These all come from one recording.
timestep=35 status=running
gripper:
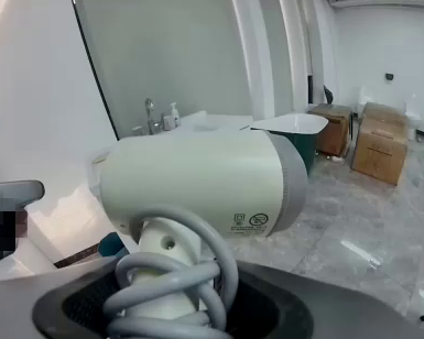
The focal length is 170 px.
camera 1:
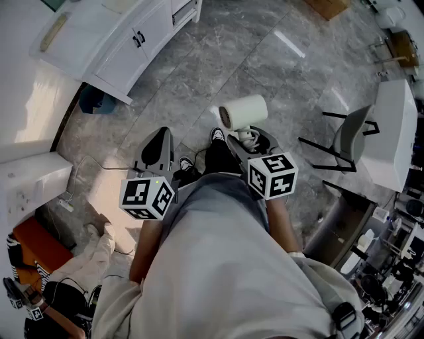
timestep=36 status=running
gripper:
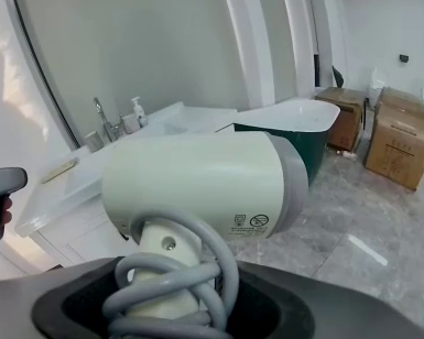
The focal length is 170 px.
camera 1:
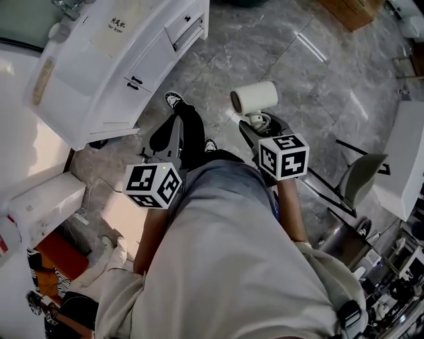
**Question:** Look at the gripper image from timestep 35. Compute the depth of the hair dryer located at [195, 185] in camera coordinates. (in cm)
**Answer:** 7.9cm.

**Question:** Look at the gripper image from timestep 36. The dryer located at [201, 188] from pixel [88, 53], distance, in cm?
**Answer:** 121.7cm.

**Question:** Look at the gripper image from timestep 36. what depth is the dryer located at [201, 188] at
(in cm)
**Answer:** 9.2cm.

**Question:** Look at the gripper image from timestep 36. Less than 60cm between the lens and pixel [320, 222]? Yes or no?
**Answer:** No.

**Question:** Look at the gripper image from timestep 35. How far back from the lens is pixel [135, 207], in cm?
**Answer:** 7.9cm.

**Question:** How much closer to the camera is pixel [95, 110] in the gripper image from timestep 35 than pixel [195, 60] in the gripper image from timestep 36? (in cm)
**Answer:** 31.6cm.

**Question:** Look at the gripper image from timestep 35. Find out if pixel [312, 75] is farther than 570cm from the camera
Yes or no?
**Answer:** No.

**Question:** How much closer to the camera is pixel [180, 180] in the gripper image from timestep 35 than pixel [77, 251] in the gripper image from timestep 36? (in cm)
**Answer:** 42.4cm.

